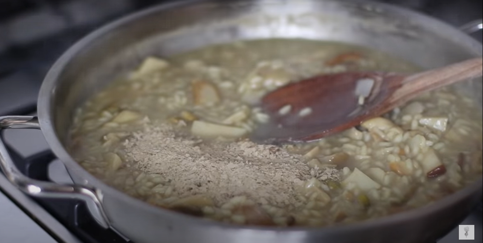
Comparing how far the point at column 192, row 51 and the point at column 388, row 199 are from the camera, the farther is the point at column 192, row 51.
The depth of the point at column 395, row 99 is 511 mm.
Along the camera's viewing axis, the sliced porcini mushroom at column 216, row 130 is 510 mm out.
